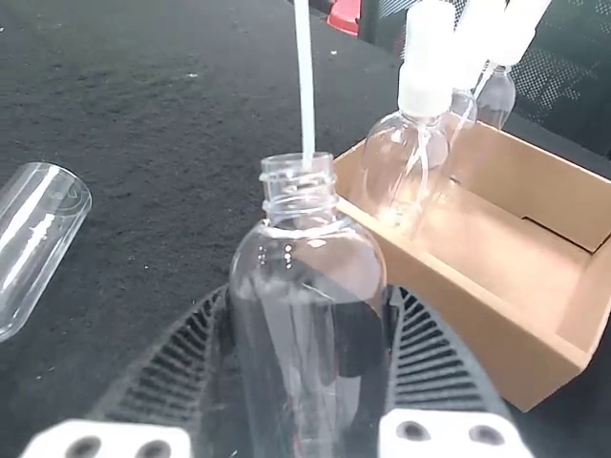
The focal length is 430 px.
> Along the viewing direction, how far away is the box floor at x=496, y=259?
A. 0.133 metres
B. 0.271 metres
B. 0.271 metres
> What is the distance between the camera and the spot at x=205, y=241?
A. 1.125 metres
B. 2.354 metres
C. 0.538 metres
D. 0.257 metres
D. 0.257 metres
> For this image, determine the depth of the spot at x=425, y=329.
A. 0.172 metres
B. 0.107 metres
B. 0.107 metres
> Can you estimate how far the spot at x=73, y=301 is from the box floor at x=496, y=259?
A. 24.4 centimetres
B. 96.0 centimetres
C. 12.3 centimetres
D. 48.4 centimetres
A. 24.4 centimetres
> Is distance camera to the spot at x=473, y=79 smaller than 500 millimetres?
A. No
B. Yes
B. Yes
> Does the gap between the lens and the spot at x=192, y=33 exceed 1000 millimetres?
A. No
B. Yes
A. No
